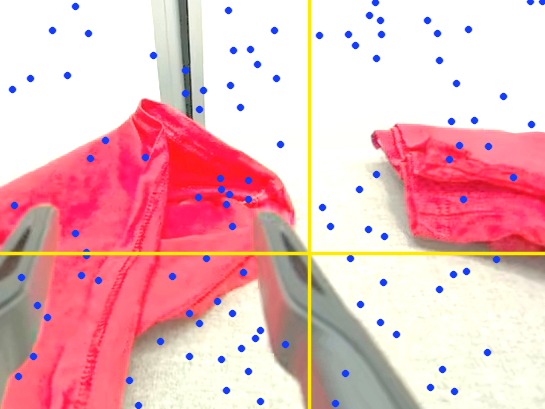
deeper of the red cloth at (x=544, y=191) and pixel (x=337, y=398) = red cloth at (x=544, y=191)
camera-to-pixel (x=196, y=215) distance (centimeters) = 31.6
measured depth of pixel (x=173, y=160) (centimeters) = 31.8
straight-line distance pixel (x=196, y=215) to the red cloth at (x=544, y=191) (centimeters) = 19.3
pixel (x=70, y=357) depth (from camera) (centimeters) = 19.7
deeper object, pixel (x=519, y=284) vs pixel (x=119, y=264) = pixel (x=519, y=284)
